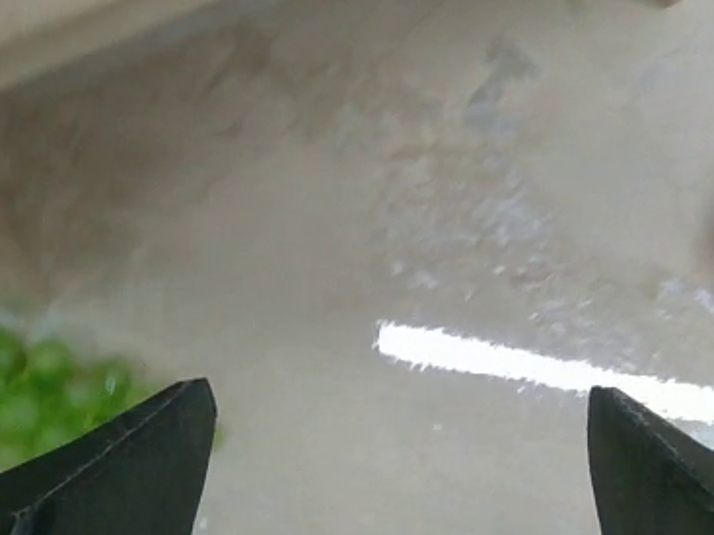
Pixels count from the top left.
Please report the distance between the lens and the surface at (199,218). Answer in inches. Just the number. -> 15.4
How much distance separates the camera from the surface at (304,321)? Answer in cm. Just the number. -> 38.5
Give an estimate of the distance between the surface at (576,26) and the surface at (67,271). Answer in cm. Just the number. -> 30.2
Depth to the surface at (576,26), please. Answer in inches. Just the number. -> 16.7
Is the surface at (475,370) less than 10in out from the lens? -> Nope
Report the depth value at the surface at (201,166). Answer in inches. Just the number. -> 15.6
